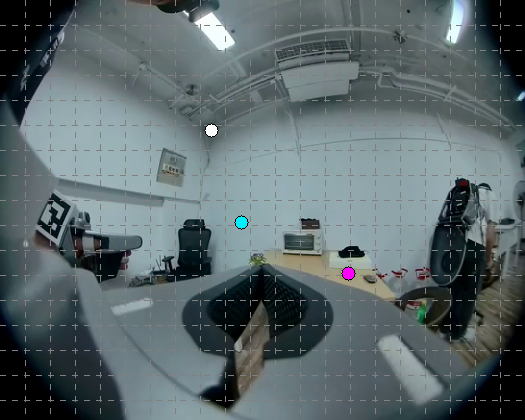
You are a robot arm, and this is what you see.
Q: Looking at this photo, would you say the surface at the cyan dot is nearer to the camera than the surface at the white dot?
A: yep
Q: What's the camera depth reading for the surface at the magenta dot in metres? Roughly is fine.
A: 0.7 m
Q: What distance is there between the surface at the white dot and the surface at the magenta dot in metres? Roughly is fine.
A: 3.1 m
